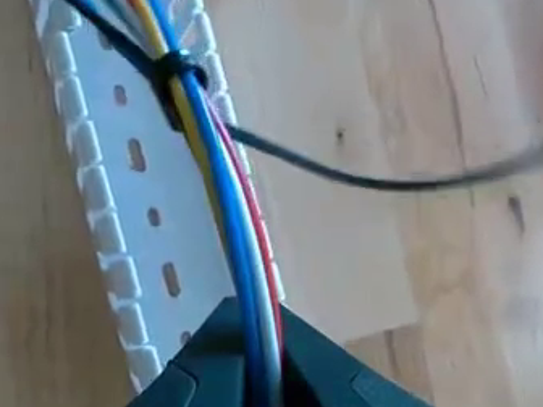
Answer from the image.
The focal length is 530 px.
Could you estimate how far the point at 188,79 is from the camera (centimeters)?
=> 8.5 cm
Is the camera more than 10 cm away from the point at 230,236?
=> no
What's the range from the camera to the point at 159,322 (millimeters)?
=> 193 mm
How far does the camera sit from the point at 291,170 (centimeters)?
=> 22.6 cm
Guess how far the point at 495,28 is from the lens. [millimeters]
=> 282 mm
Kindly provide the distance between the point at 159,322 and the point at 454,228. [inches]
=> 5.7 in
